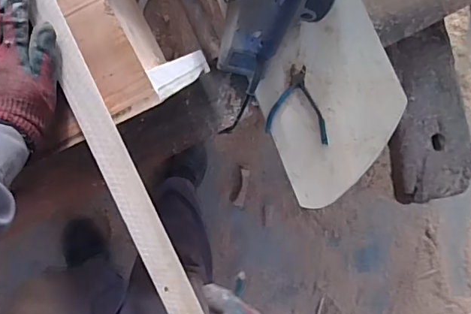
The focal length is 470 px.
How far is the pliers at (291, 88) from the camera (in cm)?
78.0
